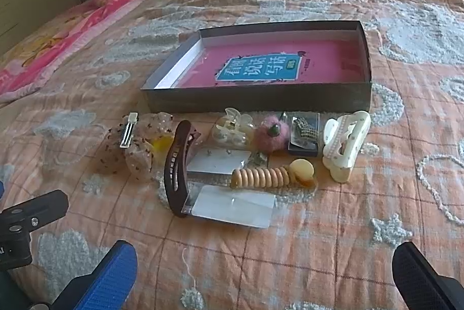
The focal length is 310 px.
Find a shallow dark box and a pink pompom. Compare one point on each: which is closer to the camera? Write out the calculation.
Shallow dark box: pixel (164, 94), depth ≈ 39.4 cm
Pink pompom: pixel (272, 134), depth ≈ 31.5 cm
Depths: 31.5 < 39.4
Closer to the camera: pink pompom
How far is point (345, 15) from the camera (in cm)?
63.0
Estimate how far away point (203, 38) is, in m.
0.56
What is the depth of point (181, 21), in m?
0.71
